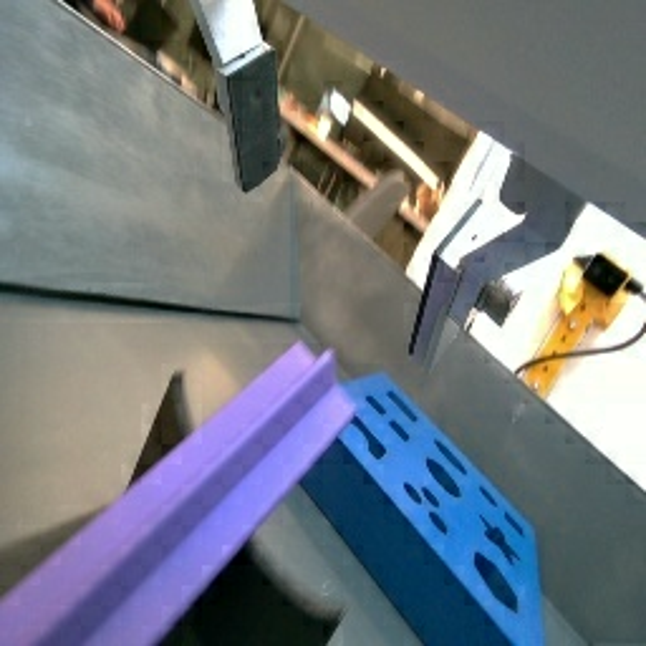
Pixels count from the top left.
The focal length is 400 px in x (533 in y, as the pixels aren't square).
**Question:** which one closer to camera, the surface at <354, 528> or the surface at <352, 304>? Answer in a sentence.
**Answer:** Comparing the surface at <354, 528> with the surface at <352, 304>, the nearer to the camera is the surface at <354, 528>.

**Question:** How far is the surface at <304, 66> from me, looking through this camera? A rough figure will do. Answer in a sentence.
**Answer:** The surface at <304, 66> appears at a camera distance of 3020 millimetres.

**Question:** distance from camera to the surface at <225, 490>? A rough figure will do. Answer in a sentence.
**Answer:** The surface at <225, 490> appears at a camera distance of 160 millimetres.

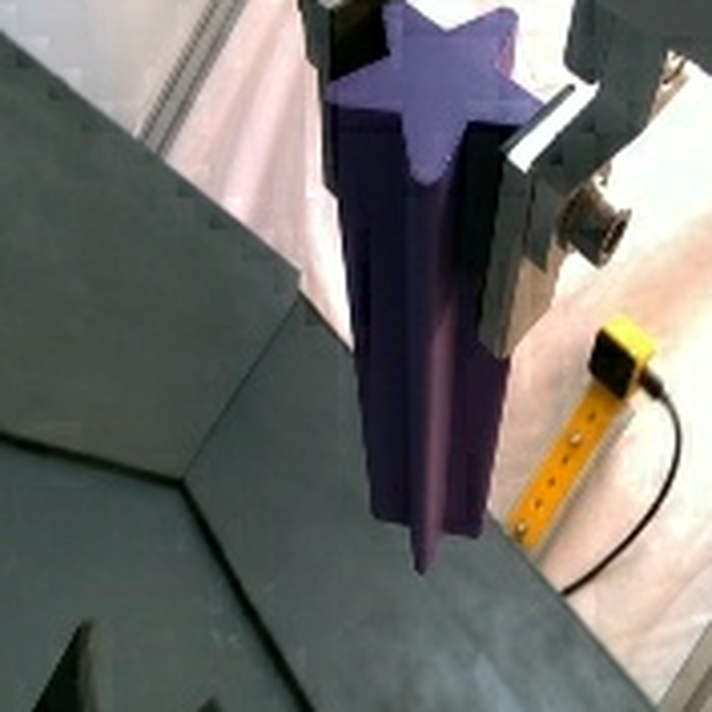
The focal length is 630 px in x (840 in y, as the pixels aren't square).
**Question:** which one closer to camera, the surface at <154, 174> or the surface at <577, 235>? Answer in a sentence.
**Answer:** Comparing the surface at <154, 174> with the surface at <577, 235>, the nearer to the camera is the surface at <577, 235>.

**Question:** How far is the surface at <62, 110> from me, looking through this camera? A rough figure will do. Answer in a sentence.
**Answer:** The surface at <62, 110> appears at a camera distance of 483 millimetres.

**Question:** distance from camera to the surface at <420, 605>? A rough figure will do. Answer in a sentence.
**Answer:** The surface at <420, 605> appears at a camera distance of 486 millimetres.

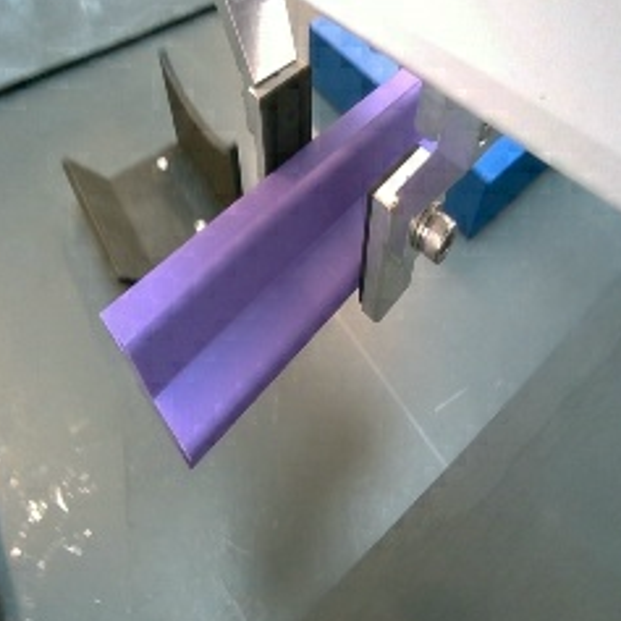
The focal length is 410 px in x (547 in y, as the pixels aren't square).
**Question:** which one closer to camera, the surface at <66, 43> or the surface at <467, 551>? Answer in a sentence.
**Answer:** Comparing the surface at <66, 43> with the surface at <467, 551>, the nearer to the camera is the surface at <467, 551>.

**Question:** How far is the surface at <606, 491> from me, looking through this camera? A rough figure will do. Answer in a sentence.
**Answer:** The surface at <606, 491> appears at a camera distance of 188 millimetres.

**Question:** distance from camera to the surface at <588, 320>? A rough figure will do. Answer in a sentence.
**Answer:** The surface at <588, 320> appears at a camera distance of 310 millimetres.

